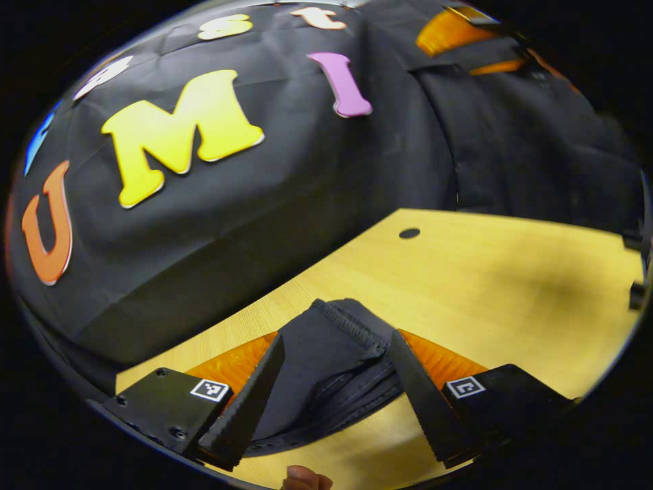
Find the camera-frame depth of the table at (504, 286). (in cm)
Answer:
25.0 cm.
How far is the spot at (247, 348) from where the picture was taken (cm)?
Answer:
11.4 cm.
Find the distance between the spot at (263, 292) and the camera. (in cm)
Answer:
49.7 cm.
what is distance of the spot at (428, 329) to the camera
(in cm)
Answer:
24.9 cm.
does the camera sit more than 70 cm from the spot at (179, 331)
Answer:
Nope.
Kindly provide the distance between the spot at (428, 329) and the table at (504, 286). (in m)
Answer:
0.153 m.
